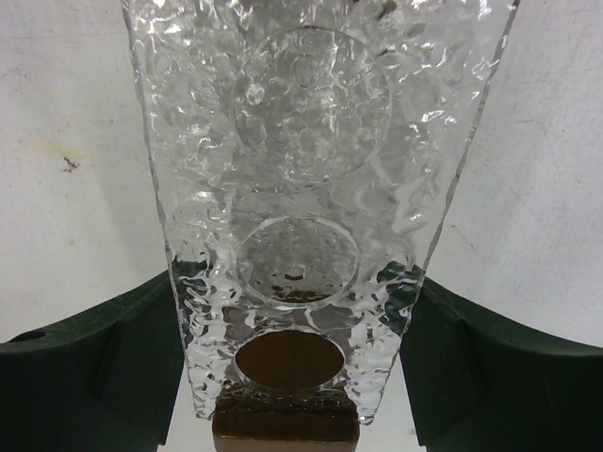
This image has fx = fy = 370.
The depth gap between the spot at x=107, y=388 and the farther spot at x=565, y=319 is 15cm.
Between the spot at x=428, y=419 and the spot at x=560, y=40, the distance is 14cm.
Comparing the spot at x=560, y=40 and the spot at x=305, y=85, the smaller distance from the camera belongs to the spot at x=305, y=85.
